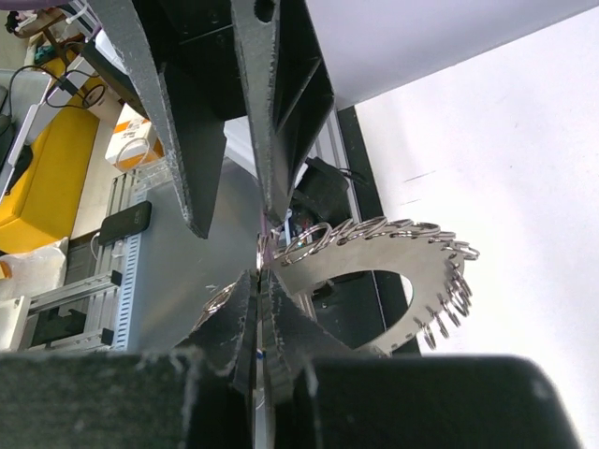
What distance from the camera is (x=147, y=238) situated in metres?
0.84

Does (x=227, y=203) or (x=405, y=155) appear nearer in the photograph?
(x=405, y=155)

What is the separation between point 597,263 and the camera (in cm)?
49.9

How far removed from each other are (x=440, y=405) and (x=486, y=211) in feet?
1.98

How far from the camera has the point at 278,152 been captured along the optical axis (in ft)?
0.55

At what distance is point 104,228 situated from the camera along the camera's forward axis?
90.5 centimetres

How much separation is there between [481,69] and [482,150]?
172mm

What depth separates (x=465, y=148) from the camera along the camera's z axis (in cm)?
64.5

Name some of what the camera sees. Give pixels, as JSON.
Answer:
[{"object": "keyring", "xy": [426, 249]}]

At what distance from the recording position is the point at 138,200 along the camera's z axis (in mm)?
921

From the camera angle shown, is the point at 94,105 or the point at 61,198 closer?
the point at 61,198

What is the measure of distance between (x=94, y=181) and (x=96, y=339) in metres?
2.09

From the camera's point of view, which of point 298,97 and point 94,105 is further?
point 94,105

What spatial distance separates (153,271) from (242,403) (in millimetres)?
796

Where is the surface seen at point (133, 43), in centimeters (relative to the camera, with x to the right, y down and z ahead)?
(-6.8, -7.4, 16.0)

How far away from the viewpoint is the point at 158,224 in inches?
33.44

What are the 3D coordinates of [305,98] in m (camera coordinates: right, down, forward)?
(0.003, -0.061, 0.197)

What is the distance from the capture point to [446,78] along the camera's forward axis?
0.73 m
